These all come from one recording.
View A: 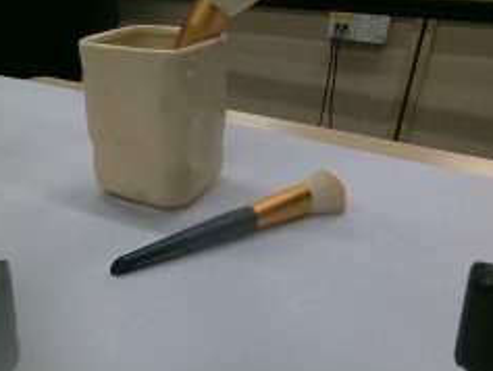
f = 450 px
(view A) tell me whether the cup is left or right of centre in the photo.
Left
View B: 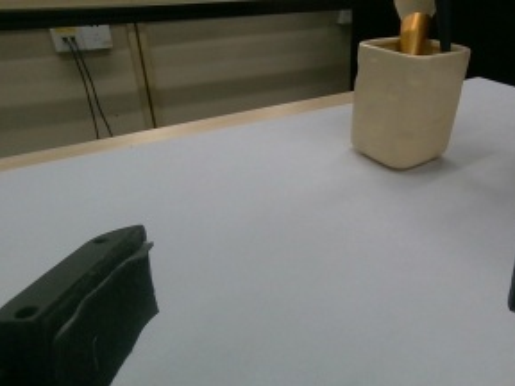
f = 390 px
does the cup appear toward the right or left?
Right
